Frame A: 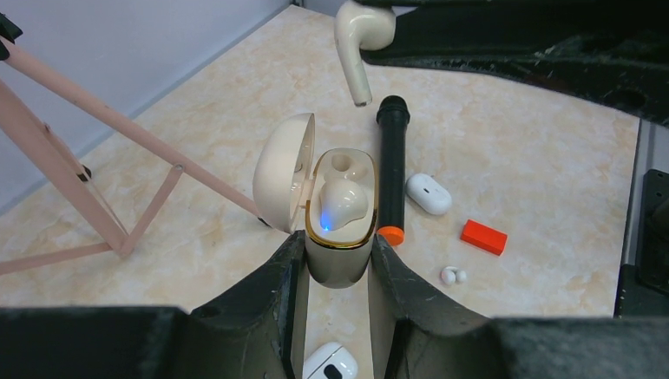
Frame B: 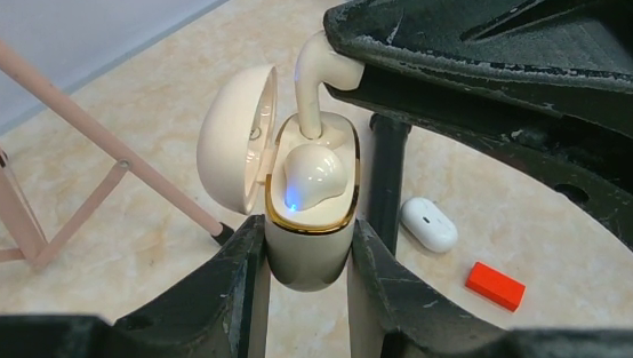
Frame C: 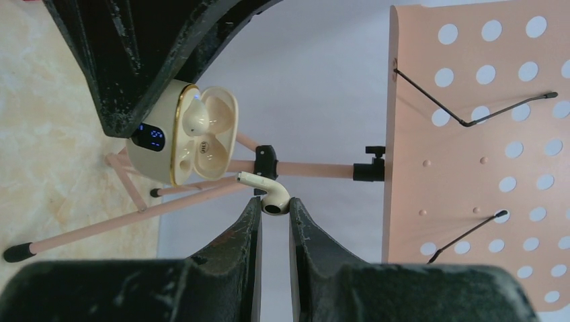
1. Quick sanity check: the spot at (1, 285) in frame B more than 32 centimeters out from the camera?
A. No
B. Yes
B
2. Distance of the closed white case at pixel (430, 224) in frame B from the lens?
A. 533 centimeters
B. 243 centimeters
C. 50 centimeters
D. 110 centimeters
C
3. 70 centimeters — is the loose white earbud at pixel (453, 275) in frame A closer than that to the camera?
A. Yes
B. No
A
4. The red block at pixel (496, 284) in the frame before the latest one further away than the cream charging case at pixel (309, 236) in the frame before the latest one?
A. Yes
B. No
A
